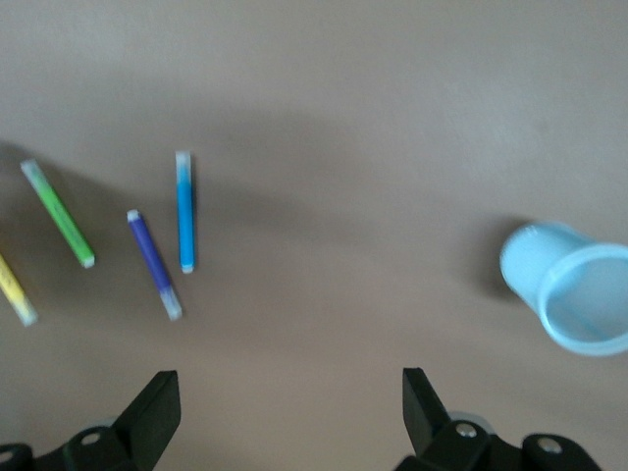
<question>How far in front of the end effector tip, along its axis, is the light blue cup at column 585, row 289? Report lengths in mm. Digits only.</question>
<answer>194</answer>
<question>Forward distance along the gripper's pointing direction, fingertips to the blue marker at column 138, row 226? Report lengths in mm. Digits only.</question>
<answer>270</answer>
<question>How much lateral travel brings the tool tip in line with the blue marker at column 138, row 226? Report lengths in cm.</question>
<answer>18.6 to the left</answer>
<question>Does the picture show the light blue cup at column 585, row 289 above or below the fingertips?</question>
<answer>above</answer>
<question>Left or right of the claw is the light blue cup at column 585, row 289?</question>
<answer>right</answer>
